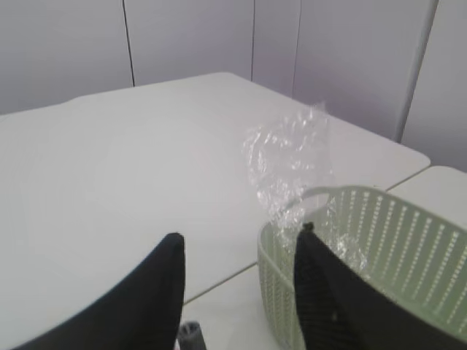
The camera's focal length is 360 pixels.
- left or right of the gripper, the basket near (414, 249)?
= right
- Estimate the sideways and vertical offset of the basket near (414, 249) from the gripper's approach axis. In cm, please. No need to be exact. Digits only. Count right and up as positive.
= 16, -11
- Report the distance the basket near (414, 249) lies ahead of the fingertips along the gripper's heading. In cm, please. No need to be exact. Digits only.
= 18
